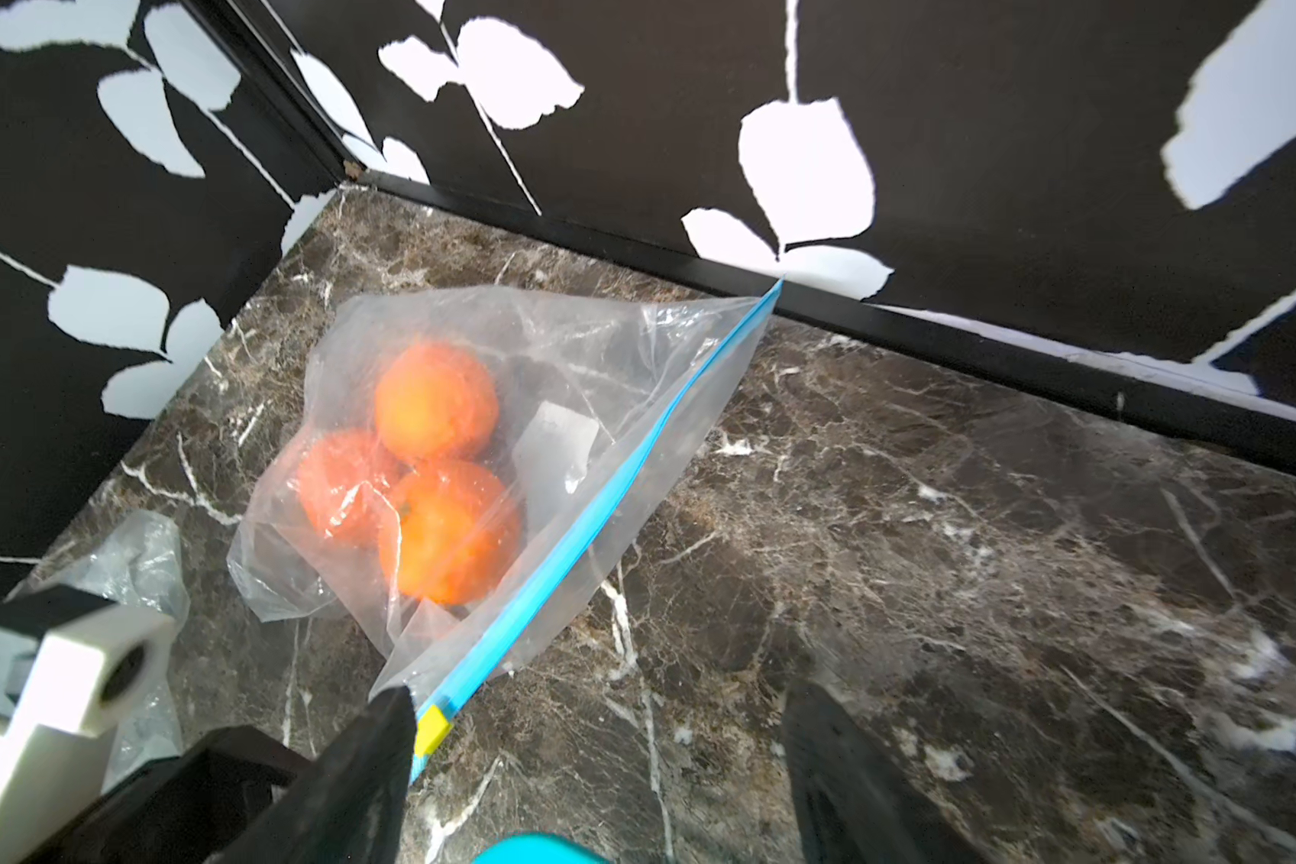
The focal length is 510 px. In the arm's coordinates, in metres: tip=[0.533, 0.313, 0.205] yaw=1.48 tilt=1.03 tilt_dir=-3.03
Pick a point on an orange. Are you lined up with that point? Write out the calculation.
Orange: pixel (437, 435)
Spot straight below the gripper: (712, 732)
Offset right in the image ~ -0.151 m
Offset up in the image ~ 0.151 m
Image right, in the arm's axes = (cos(yaw), sin(yaw)) = (cos(1.48), sin(1.48)) = (0.091, 0.996)
Image up, in the arm's axes = (-sin(yaw), cos(yaw)) = (-0.996, 0.091)
Move = offset right * image right + offset up * image up = -0.151 * (0.091, 0.996) + 0.151 * (-0.996, 0.091) = (-0.164, -0.137) m
New position = tip + move = (0.533, 0.313) + (-0.164, -0.137) = (0.369, 0.176) m
Length of the move = sqrt((-0.164)**2 + (-0.137)**2) = 0.214 m
Lined up (within 0.02 m)? 0.214 >= 0.02, so no
